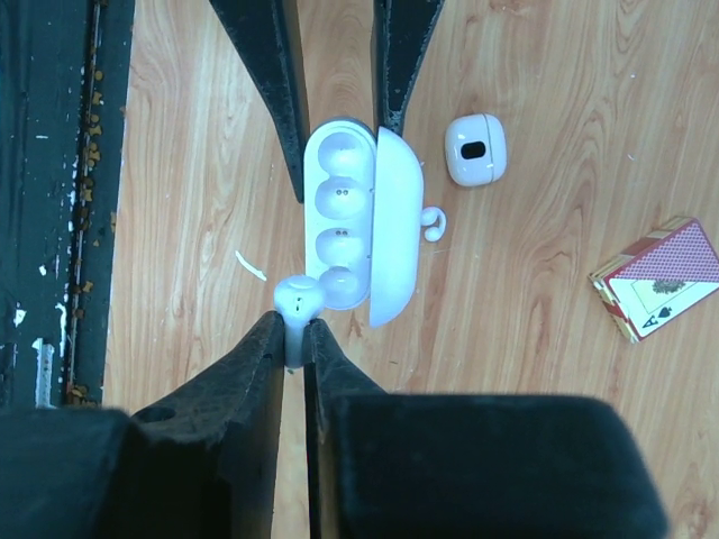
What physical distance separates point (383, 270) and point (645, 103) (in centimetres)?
37.4

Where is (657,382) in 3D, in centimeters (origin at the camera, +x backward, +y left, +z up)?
(-45.5, -26.5, -10.1)

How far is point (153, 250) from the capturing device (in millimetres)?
375

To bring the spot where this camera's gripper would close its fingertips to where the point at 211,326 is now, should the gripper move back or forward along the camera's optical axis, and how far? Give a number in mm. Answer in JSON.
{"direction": "forward", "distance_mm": 243}

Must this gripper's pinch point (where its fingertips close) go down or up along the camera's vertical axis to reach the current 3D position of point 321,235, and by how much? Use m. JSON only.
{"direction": "up", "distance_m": 0.028}

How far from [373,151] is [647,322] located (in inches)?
14.38

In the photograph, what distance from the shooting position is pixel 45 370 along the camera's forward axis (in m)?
0.38

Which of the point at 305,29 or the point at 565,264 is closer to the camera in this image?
the point at 305,29

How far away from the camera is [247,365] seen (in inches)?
3.94

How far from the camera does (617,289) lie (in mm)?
413

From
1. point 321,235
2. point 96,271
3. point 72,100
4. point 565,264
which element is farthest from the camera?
point 565,264

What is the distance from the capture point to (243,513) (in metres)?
0.07

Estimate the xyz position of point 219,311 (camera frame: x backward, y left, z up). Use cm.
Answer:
(-39.0, 11.6, -3.5)

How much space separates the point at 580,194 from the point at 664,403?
209 millimetres

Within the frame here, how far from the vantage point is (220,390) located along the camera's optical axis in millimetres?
85

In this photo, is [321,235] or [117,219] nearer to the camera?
[321,235]

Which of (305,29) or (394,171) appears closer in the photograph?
(394,171)

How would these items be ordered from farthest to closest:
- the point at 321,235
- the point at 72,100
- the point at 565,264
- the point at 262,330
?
the point at 565,264 → the point at 72,100 → the point at 321,235 → the point at 262,330

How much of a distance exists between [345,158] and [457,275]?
0.912 feet

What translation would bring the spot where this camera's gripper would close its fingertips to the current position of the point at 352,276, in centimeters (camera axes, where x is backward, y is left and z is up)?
(-1.5, -1.8, 1.5)

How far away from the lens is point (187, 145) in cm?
36.7

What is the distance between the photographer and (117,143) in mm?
373

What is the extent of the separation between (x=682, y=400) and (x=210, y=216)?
44.8cm

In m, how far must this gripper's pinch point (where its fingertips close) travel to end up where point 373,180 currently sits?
0.05

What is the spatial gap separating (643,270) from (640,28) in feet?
0.63

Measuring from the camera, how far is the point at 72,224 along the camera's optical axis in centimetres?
36.4

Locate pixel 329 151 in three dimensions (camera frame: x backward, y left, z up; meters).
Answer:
(-0.153, 0.010, 0.038)
